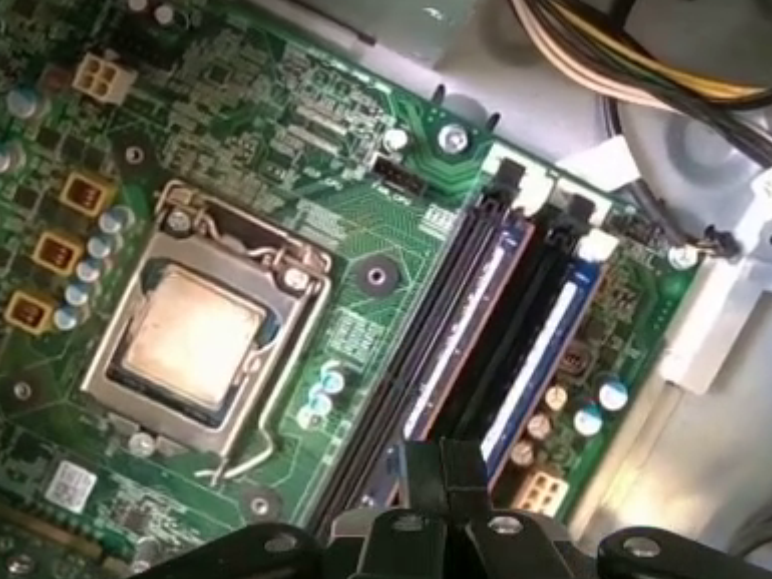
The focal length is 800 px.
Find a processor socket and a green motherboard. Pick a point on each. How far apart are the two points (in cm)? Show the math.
Processor socket: at (211, 325), depth: about 21.7 cm
Green motherboard: at (39, 99), depth: about 21.5 cm
Gap across the image: about 7.8 cm
Depth gap = 21.7 - 21.5 = 0.2 cm
Straight-line distance = sqrt(gap across the image^2 + depth gap^2) = sqrt(7.8^2 + 0.2^2) = 7.8 cm
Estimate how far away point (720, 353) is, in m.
0.230
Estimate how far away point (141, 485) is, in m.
0.227
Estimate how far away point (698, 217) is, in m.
0.230
